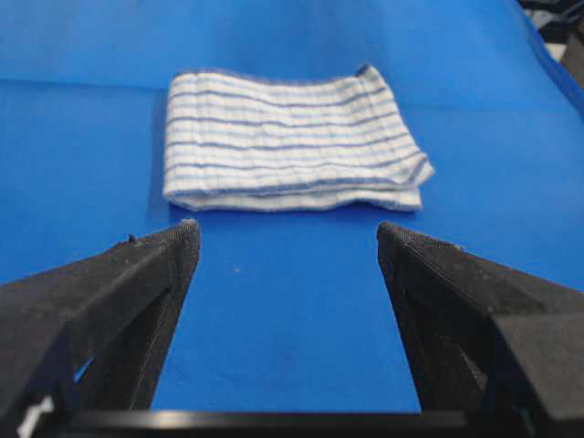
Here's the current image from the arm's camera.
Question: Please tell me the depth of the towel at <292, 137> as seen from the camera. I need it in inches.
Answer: 17.0 in.

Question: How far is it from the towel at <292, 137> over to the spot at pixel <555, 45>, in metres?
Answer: 1.854 m.

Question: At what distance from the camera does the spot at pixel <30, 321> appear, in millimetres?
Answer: 92 mm.

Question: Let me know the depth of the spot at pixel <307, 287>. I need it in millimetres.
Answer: 349 mm.

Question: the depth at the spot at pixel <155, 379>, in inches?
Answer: 5.3 in.

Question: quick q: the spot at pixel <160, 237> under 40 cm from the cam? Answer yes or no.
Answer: Yes.

